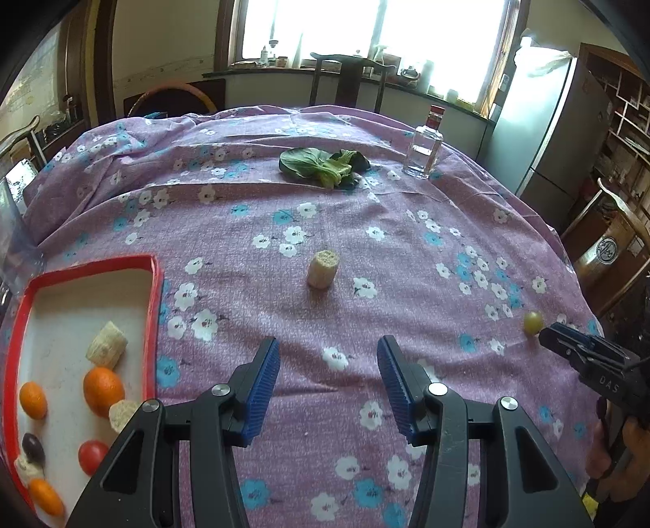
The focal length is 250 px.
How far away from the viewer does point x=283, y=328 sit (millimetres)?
188 millimetres
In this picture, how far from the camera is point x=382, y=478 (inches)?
4.9 inches
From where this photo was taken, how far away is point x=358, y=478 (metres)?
0.124 metres
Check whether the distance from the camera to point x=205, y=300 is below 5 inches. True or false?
false
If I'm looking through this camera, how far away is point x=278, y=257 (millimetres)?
235 millimetres
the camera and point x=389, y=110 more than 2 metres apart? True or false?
false
